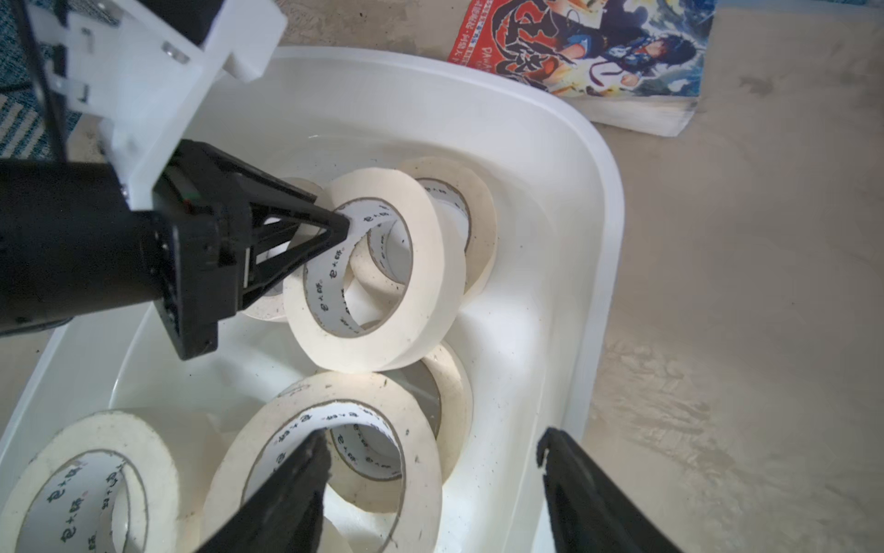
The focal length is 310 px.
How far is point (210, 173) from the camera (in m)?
0.134
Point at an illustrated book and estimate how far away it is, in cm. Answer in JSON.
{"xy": [587, 49], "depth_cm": 26.5}
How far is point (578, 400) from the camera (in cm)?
14.3
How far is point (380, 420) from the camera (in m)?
0.173
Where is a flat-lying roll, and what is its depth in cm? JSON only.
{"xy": [334, 390], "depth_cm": 17.8}
